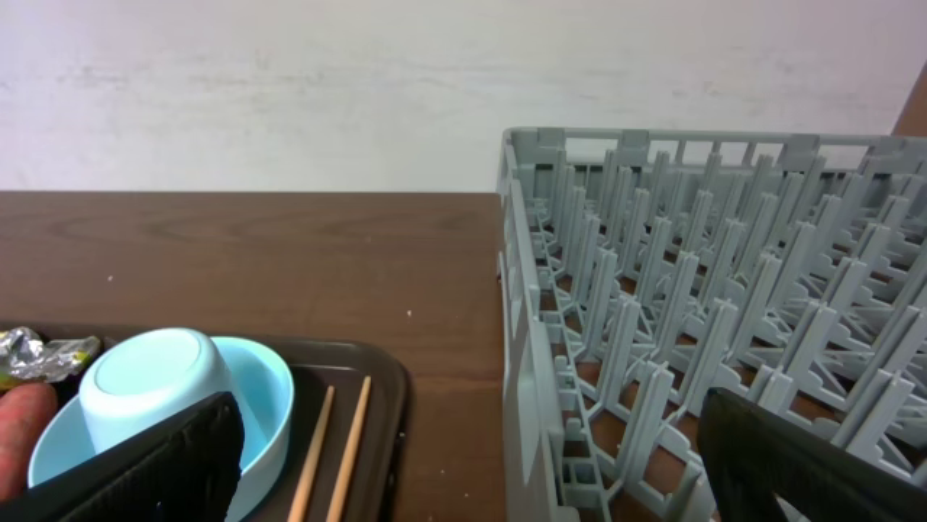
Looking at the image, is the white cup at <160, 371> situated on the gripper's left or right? left
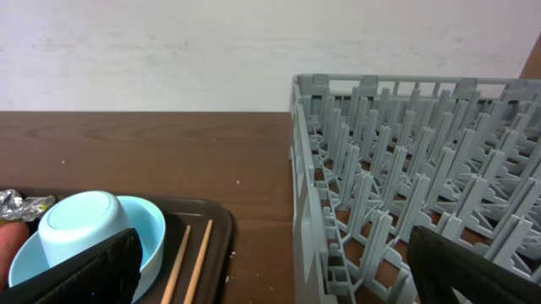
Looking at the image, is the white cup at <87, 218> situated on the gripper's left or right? left
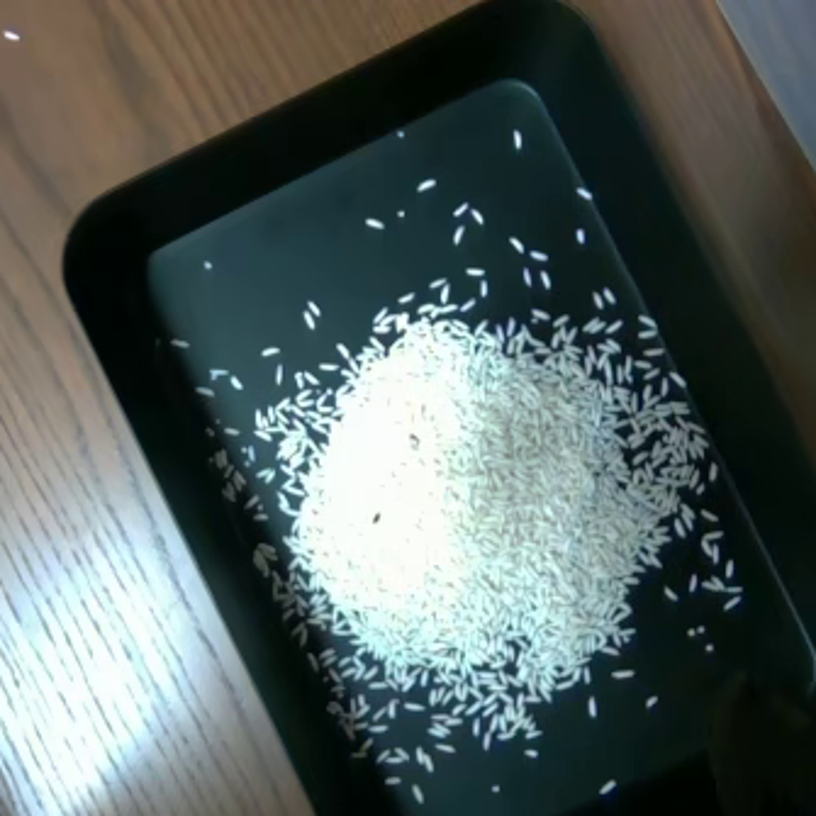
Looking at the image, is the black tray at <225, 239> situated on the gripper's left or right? left
